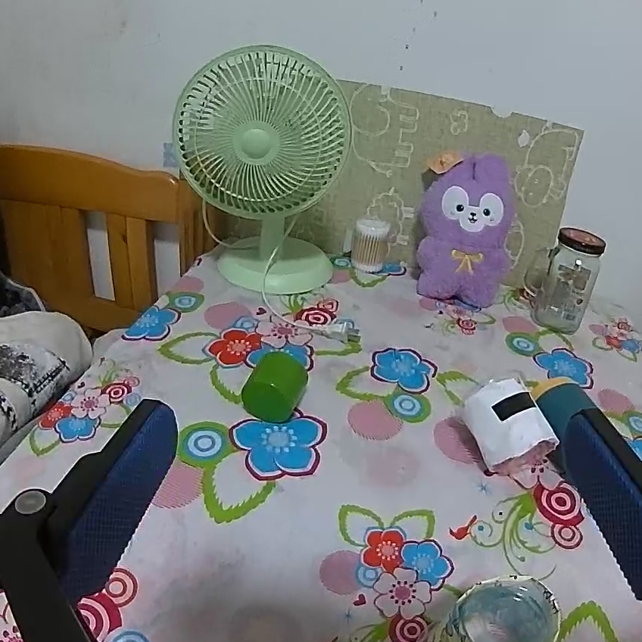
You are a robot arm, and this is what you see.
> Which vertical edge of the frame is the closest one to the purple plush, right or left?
Right
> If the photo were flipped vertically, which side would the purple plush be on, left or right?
Right
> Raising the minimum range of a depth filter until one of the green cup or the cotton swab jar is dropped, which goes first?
The green cup
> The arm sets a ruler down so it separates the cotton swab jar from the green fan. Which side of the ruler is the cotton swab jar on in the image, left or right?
Right
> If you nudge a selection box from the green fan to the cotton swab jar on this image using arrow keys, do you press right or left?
Right
